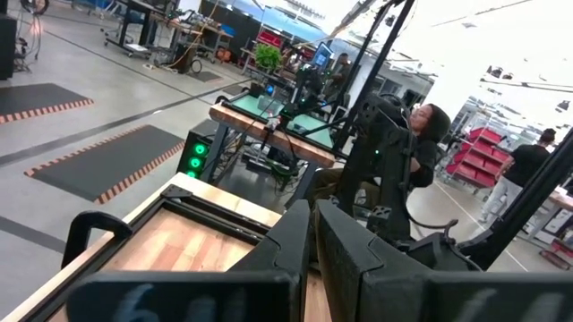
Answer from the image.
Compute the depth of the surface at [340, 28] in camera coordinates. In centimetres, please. 500.7 cm
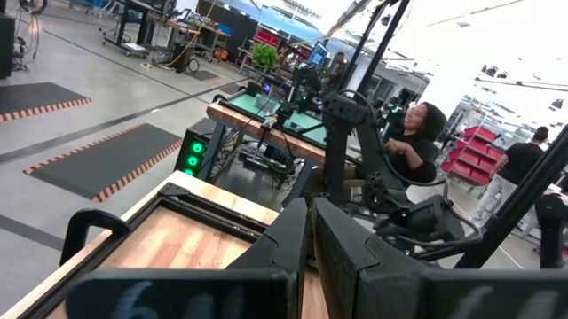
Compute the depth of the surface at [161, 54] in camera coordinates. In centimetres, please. 548.2 cm
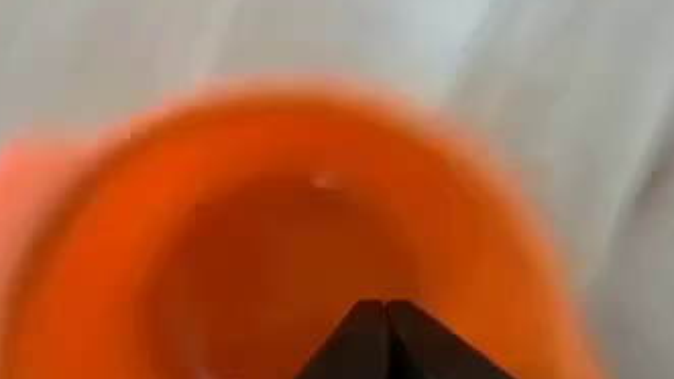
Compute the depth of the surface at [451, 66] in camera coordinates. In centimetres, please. 13.5 cm
